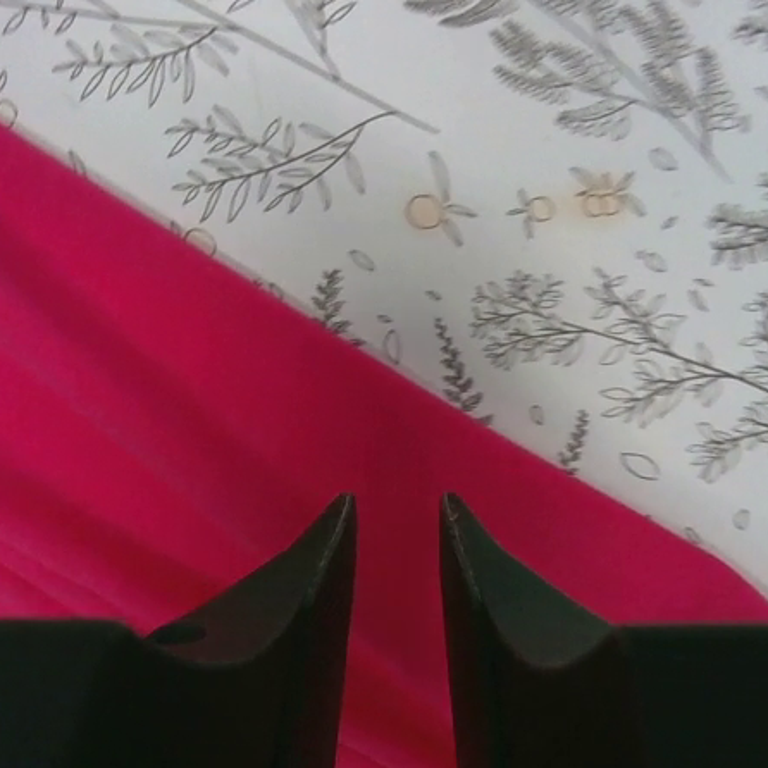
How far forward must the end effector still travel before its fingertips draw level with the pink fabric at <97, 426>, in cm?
2.8cm from the fingertips.
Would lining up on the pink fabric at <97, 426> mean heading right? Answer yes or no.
no
